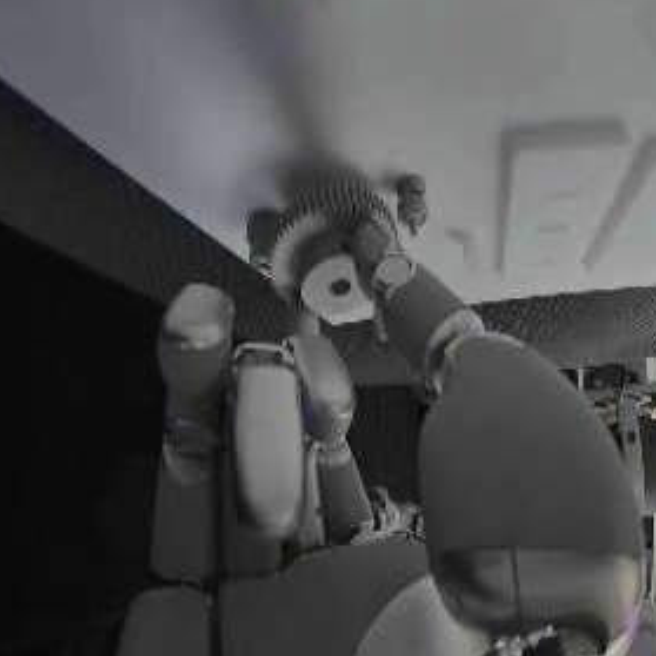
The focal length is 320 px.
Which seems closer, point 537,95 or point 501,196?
point 537,95

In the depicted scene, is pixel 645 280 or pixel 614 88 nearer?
pixel 614 88

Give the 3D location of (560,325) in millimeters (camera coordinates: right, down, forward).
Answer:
(264, -6, 297)

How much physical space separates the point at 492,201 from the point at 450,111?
0.06 metres

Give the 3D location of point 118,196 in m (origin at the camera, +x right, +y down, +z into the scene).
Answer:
(-0.115, -0.058, 0.150)

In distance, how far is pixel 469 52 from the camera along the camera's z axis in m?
0.08

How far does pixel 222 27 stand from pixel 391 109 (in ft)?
0.20

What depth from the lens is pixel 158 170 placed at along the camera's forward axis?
0.436 feet

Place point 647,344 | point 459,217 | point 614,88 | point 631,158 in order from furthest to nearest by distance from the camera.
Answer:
point 647,344
point 459,217
point 631,158
point 614,88

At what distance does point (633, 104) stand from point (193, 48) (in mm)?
152

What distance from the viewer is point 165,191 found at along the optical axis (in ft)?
0.48

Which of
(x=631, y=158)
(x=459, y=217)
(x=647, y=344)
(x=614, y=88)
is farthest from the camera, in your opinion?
(x=647, y=344)

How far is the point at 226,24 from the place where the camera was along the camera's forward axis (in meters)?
0.08

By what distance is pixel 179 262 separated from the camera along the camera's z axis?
0.717ft

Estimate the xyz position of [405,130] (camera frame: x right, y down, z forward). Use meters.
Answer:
(0.028, -0.061, 0.111)

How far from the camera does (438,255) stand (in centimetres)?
19.1

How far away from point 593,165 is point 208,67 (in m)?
0.15

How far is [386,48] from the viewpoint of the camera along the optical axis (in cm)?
8.3

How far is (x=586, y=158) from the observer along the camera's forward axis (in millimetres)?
95

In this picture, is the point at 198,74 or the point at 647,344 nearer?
the point at 198,74

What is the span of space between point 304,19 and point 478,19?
49 mm

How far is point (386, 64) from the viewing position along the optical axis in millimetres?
88

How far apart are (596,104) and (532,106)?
0.03 m
